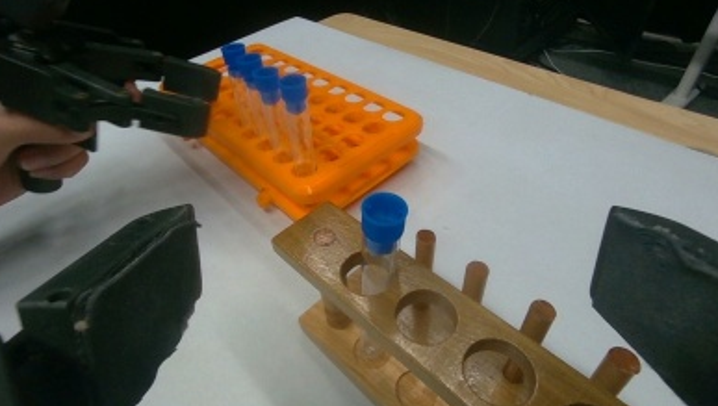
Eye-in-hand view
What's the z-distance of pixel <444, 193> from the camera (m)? 0.32m.
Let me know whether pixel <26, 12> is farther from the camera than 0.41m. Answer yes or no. No.
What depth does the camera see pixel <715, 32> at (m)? 1.26m.
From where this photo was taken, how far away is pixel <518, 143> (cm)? 36cm.
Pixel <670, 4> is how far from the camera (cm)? 172cm.
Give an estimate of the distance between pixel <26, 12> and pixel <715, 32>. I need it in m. 1.72m.
